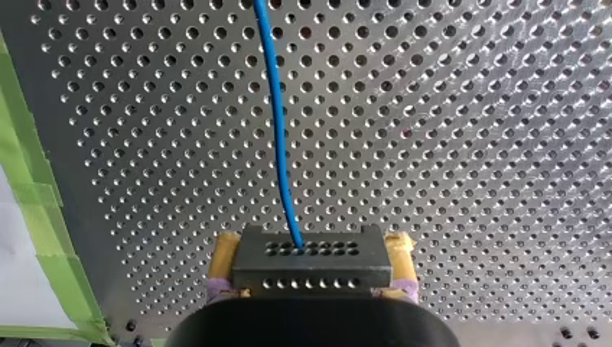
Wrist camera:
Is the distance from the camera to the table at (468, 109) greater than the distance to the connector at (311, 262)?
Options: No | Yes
Yes

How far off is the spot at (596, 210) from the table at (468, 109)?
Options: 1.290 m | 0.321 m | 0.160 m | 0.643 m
0.160 m

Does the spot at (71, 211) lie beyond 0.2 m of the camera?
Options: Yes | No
Yes

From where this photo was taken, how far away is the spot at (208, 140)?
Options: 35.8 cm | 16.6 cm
35.8 cm

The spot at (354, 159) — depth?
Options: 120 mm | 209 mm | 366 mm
366 mm

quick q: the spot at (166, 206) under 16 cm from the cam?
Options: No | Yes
No

